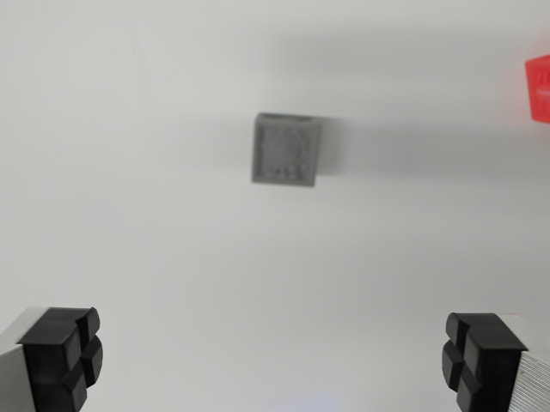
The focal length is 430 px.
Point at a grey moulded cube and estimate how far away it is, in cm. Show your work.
Location: (287, 139)
Opposite edges: (254, 147), (317, 152)
Apparent size = sqrt((317 - 254)**2 + (152 - 147)**2) = 63 px
True size ~ 5.2 cm
Distance from the camera = focal length * true size / apparent size = 430 * 5.2 / 63 = 35.5 cm
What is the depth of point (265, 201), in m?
0.425
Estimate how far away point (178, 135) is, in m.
0.408
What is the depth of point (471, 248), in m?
0.436
